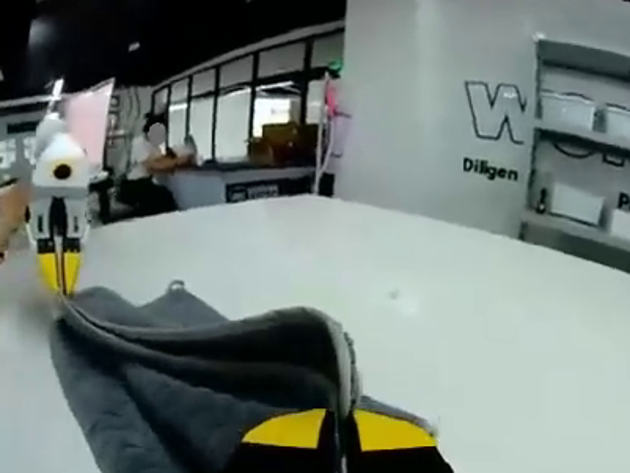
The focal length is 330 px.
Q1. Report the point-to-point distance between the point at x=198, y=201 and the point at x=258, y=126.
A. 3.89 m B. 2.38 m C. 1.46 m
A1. B

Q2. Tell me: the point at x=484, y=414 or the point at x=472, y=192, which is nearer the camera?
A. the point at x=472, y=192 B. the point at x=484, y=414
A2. B

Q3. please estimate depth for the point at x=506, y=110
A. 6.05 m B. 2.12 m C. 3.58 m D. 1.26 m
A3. B

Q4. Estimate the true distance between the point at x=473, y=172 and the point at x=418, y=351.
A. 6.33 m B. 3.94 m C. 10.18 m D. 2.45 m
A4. D

